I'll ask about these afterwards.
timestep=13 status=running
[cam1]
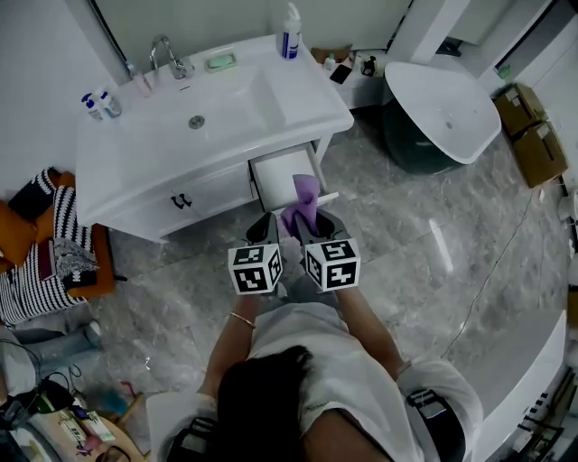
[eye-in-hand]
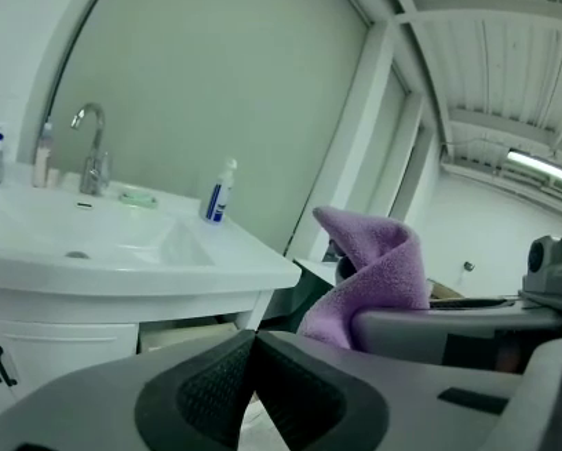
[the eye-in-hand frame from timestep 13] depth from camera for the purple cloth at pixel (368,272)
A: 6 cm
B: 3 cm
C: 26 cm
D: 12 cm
D
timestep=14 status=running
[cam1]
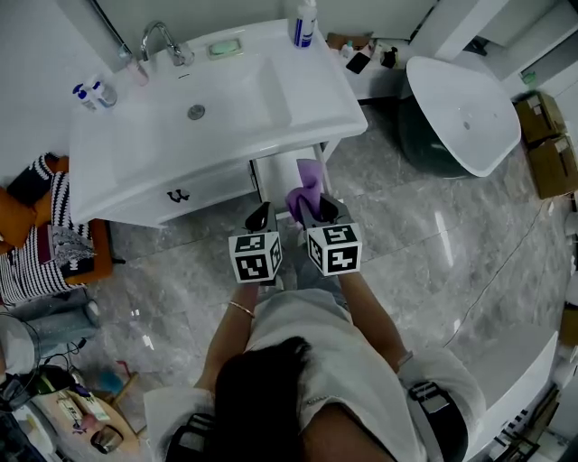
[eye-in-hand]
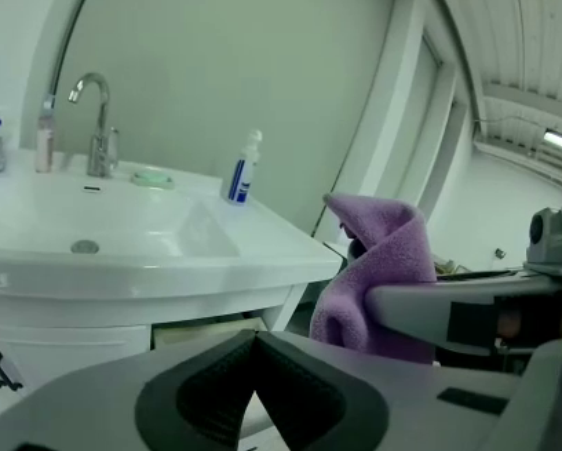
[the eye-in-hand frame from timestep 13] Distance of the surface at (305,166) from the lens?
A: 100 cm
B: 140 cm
B
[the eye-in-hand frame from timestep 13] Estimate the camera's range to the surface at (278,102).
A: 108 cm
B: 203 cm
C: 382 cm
A
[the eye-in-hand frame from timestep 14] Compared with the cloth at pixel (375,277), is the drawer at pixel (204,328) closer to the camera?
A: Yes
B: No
B
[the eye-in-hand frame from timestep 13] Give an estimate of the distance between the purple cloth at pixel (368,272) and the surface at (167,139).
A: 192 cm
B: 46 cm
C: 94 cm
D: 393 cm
C
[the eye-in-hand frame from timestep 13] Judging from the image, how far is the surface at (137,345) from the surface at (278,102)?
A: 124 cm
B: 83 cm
A
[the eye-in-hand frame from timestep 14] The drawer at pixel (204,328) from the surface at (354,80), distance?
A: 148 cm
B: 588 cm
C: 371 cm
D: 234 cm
A
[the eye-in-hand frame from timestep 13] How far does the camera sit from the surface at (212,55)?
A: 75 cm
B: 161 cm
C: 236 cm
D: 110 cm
A
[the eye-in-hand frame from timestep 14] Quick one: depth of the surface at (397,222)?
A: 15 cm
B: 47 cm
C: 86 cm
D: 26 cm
A
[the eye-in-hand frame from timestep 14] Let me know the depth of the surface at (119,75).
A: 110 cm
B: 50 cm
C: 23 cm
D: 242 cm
B
